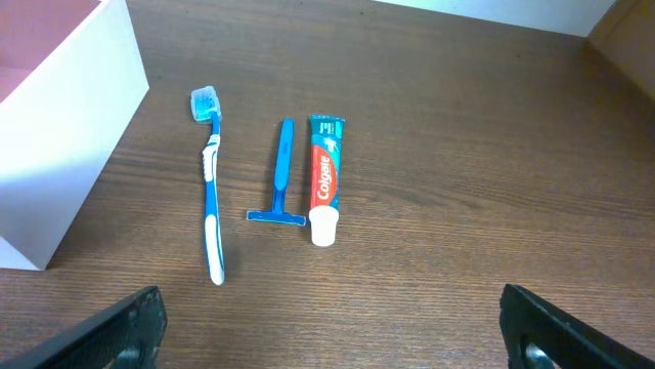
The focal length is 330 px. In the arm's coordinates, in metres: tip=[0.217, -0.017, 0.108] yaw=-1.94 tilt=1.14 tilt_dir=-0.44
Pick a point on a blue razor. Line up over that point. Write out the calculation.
Blue razor: pixel (278, 174)
Going straight down, the gripper lands: below the image
Gap right in the image: about -0.021 m
Gap up in the image: about 0.144 m
Image right, in the arm's axes = (cos(yaw), sin(yaw)) = (cos(-1.94), sin(-1.94)) = (-0.361, -0.933)
Image up, in the arm's axes = (-sin(yaw), cos(yaw)) = (0.933, -0.361)
Move = gap right * image right + gap up * image up = -0.021 * (-0.361, -0.933) + 0.144 * (0.933, -0.361) = (0.142, -0.032) m
Goal = tip + move = (0.217, -0.017) + (0.142, -0.032) = (0.359, -0.049) m
Length of the move = sqrt(0.142^2 + (-0.032)^2) = 0.146 m
Lined up to begin with (within 0.02 m)? 0.146 >= 0.02, so no
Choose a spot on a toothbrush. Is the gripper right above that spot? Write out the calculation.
Toothbrush: pixel (212, 182)
Going straight down, the gripper lands: below the image
Gap right in the image: about -0.071 m
Gap up in the image: about 0.131 m
Image right, in the arm's axes = (cos(yaw), sin(yaw)) = (cos(-1.94), sin(-1.94)) = (-0.361, -0.933)
Image up, in the arm's axes = (-sin(yaw), cos(yaw)) = (0.933, -0.361)
Move = gap right * image right + gap up * image up = -0.071 * (-0.361, -0.933) + 0.131 * (0.933, -0.361) = (0.148, 0.019) m
Goal = tip + move = (0.217, -0.017) + (0.148, 0.019) = (0.365, 0.002) m
Length of the move = sqrt(0.148^2 + 0.019^2) = 0.149 m
Lined up (within 0.02 m)? 0.149 >= 0.02, so no
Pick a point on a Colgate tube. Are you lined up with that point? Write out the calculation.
Colgate tube: pixel (324, 181)
Going straight down, the gripper lands: below the image
Gap right in the image: about 0.016 m
Gap up in the image: about 0.137 m
Image right, in the arm's axes = (cos(yaw), sin(yaw)) = (cos(-1.94), sin(-1.94)) = (-0.361, -0.933)
Image up, in the arm's axes = (-sin(yaw), cos(yaw)) = (0.933, -0.361)
Move = gap right * image right + gap up * image up = 0.016 * (-0.361, -0.933) + 0.137 * (0.933, -0.361) = (0.122, -0.064) m
Goal = tip + move = (0.217, -0.017) + (0.122, -0.064) = (0.339, -0.081) m
Length of the move = sqrt(0.122^2 + (-0.064)^2) = 0.138 m
Lined up (within 0.02 m)? 0.138 >= 0.02, so no
